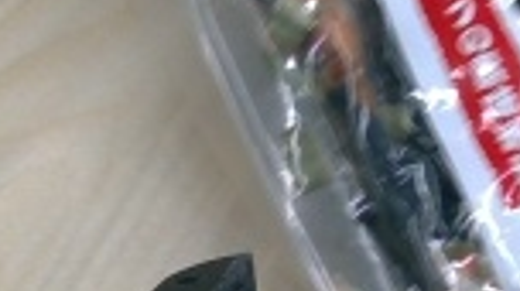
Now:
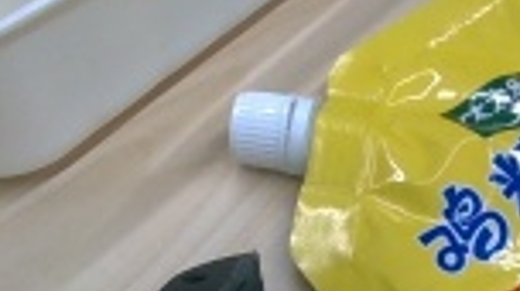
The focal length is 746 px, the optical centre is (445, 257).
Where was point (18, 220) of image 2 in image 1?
out of view
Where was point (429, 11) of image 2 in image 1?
out of view
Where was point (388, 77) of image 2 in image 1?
out of view
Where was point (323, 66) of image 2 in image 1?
out of view
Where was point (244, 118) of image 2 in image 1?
out of view
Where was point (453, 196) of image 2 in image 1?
out of view
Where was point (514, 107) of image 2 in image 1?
out of view
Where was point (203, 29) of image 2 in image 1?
out of view
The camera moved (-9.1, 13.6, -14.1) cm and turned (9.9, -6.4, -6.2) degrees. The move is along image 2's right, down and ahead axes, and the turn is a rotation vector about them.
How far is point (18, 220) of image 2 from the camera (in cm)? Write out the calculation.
Same point in image 1: out of view, so can't triangulate
Estimated depth ≈ 18.7 cm
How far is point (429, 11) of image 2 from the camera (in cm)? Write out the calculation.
Same point in image 1: out of view, so can't triangulate
Estimated depth ≈ 22.6 cm
